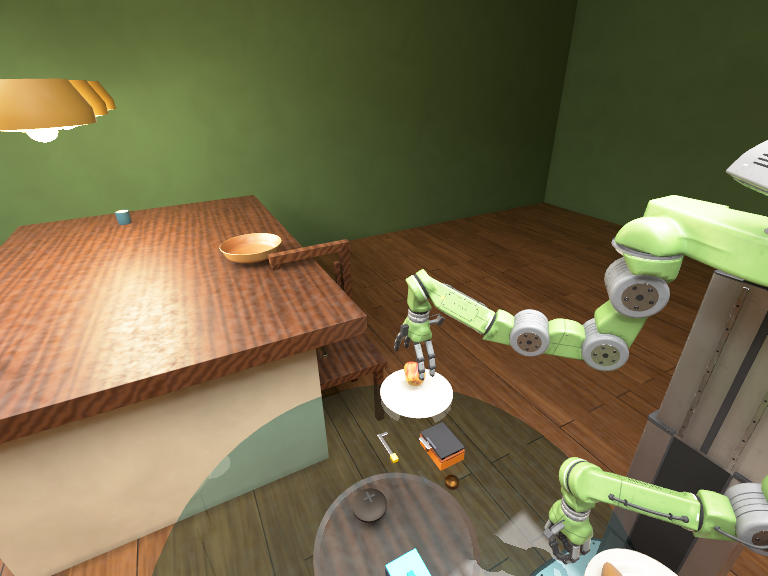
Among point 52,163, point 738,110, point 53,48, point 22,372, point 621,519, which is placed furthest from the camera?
point 738,110

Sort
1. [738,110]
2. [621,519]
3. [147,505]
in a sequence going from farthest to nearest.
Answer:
[738,110]
[147,505]
[621,519]

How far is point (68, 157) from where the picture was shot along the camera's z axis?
3.54 meters

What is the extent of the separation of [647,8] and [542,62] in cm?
122.6

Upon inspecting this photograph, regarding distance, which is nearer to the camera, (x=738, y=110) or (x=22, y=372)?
(x=22, y=372)

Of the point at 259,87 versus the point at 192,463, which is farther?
the point at 259,87

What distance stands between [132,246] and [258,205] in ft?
3.43

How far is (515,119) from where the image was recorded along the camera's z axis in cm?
563.7

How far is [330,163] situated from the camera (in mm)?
4659

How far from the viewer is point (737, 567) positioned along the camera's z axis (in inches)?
66.02

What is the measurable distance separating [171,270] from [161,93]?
7.894ft

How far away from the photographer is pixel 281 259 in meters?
2.15

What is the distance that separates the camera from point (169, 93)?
12.109ft

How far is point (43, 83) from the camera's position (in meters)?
1.36

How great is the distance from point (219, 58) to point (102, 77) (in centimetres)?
99.4

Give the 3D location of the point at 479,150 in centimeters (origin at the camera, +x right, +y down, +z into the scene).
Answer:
(133.0, -191.5, 556.5)

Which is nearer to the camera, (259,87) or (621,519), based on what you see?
(621,519)

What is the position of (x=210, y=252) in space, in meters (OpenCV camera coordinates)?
(-1.047, -0.214, 2.411)

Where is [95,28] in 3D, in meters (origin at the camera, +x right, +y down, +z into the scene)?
(-2.375, -2.136, 3.289)

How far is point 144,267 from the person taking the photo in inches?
87.87

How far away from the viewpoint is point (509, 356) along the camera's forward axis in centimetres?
297.2

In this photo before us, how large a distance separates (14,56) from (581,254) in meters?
5.59

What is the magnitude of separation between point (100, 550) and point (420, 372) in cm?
175.3
